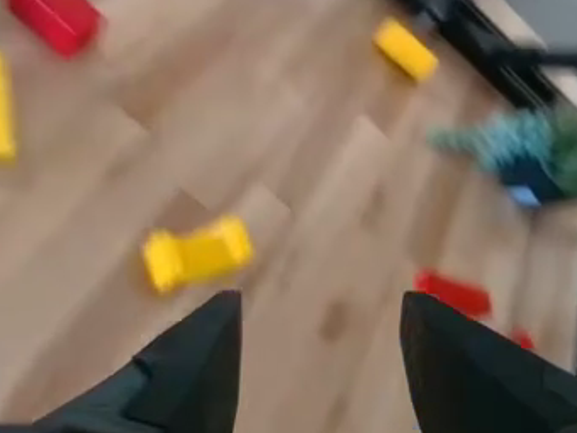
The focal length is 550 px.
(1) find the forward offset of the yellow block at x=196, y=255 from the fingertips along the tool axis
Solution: The yellow block at x=196, y=255: 23.5 centimetres.
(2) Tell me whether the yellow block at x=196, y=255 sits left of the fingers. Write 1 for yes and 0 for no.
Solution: 1
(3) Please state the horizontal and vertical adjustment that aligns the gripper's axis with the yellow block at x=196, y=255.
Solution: You'd move 6.6 centimetres to the left and 8.6 centimetres down.
